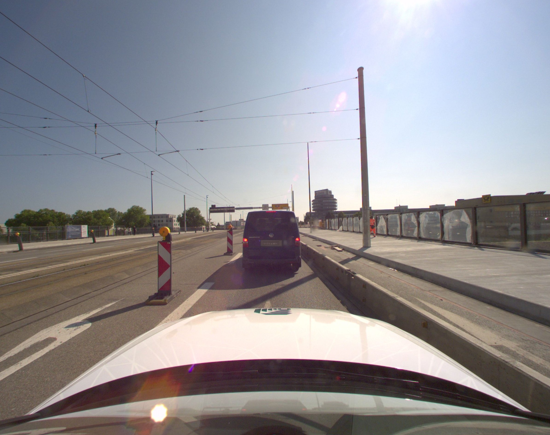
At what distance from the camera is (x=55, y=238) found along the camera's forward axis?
90.8 ft

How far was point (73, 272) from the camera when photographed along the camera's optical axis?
646 cm

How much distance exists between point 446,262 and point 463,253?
2.20 m

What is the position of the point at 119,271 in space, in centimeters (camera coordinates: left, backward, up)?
(463, -653, -159)

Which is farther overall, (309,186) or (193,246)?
(309,186)

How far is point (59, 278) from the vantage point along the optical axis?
578cm

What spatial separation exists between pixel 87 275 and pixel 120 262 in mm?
2253

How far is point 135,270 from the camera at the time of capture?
6909 mm

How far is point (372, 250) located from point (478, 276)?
17.4 ft

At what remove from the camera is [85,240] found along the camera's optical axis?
2781 centimetres

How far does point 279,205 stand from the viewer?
78948mm

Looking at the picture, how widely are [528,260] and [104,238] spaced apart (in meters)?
41.5

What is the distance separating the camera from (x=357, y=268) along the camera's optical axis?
7.54 m

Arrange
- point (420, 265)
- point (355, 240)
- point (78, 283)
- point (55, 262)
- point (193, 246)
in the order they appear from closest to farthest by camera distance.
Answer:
point (78, 283) < point (420, 265) < point (55, 262) < point (193, 246) < point (355, 240)

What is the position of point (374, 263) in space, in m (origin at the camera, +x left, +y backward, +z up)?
(-3.95, -8.96, -1.80)

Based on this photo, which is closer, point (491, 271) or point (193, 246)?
point (491, 271)

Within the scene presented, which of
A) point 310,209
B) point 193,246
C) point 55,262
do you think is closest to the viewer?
point 55,262

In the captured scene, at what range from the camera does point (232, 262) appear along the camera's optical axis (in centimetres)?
894

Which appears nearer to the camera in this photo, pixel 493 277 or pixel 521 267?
pixel 493 277

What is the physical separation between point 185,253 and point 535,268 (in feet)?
40.5

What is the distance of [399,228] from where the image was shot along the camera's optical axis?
17084 millimetres

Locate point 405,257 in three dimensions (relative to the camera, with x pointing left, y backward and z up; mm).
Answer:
(-4845, -8442, -1482)

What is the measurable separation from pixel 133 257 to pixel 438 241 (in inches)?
611
